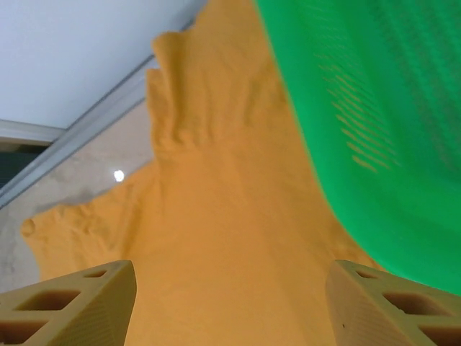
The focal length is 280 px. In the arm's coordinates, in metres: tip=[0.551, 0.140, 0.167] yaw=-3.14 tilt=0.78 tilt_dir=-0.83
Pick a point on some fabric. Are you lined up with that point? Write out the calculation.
Fabric: at (225, 225)
Where the gripper would land if it went straight down: (339, 228)
Gap right in the image ~ -0.107 m
Gap up in the image ~ -0.004 m
Image right, in the arm's axes = (cos(yaw), sin(yaw)) = (cos(-3.14), sin(-3.14)) = (-1.000, -0.002)
Image up, in the arm's axes = (-sin(yaw), cos(yaw)) = (0.002, -1.000)
Move = gap right * image right + gap up * image up = -0.107 * (-1.000, -0.002) + (-0.004) * (0.002, -1.000) = (0.107, 0.004) m
Goal = tip + move = (0.551, 0.140) + (0.107, 0.004) = (0.658, 0.144) m
Length of the move = sqrt(0.107**2 + 0.004**2) = 0.107 m
Lined up (within 0.02 m)? 0.107 >= 0.02, so no
